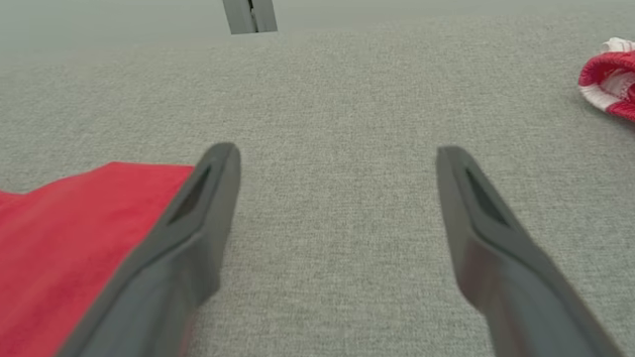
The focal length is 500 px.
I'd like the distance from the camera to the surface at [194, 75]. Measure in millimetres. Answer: 389 millimetres
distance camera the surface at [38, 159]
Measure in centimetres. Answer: 32.3 centimetres
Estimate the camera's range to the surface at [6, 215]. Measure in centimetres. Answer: 24.2 centimetres
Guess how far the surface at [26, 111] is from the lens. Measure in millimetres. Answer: 380 millimetres
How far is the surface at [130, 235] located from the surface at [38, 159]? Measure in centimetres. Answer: 16.5 centimetres
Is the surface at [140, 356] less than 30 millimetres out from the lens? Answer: no
